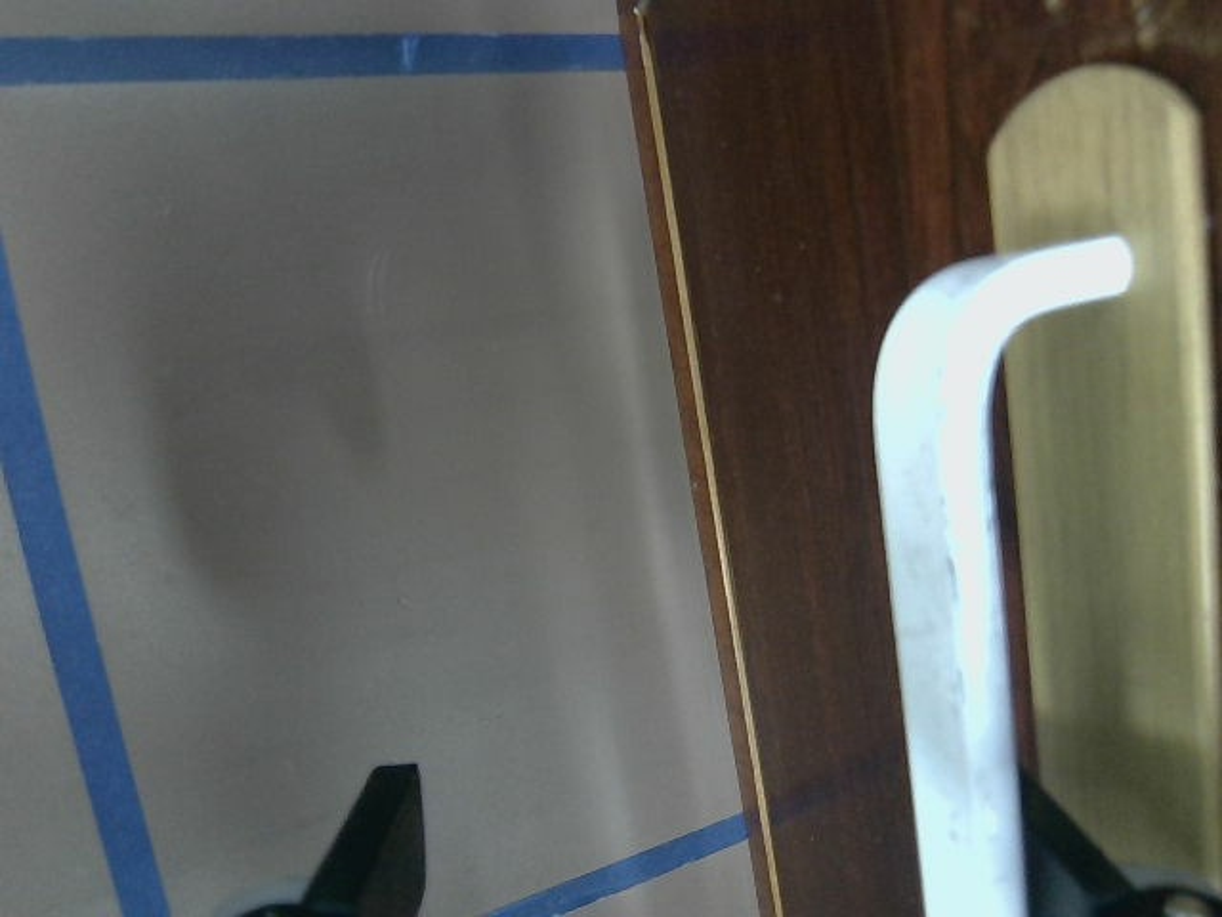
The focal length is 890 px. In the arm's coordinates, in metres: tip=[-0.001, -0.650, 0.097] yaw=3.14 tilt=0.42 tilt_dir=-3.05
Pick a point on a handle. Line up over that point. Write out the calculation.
Handle: at (948, 574)
Where the gripper would land: (520, 643)
Gap right in the image: about 0.012 m
Gap up in the image: about 0.046 m
Image right, in the arm's axes = (cos(yaw), sin(yaw)) = (cos(3.14), sin(3.14)) = (-1.000, 0.002)
Image up, in the arm's axes = (-sin(yaw), cos(yaw)) = (-0.002, -1.000)
Move = gap right * image right + gap up * image up = 0.012 * (-1.000, 0.002) + 0.046 * (-0.002, -1.000) = (-0.012, -0.046) m
New position = tip + move = (-0.001, -0.650) + (-0.012, -0.046) = (-0.013, -0.696) m
Distance to move = sqrt((-0.012)^2 + (-0.046)^2) = 0.048 m
Lined up to begin with (within 0.02 m)? 0.048 >= 0.02, so no
